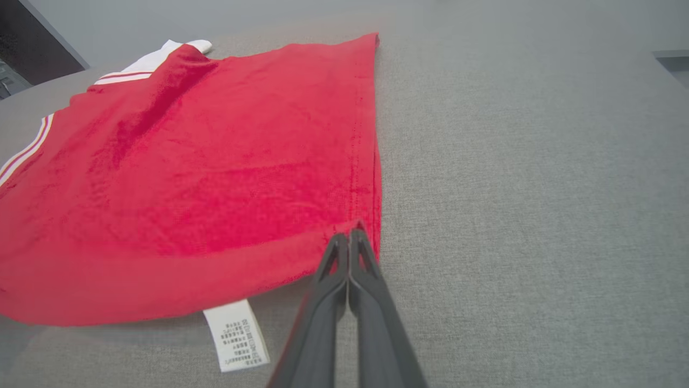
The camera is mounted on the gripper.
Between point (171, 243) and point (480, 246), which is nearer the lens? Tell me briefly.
point (480, 246)

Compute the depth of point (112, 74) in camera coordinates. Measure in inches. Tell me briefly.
Somewhere near 14 in.

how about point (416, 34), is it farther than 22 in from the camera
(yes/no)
no

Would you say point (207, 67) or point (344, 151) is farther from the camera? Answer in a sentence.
Point (207, 67) is the more distant one.

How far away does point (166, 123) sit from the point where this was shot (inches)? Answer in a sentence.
Its depth is about 10 in.

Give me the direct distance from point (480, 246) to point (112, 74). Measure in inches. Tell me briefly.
About 19 in.

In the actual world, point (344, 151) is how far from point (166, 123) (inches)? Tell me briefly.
roughly 8 in

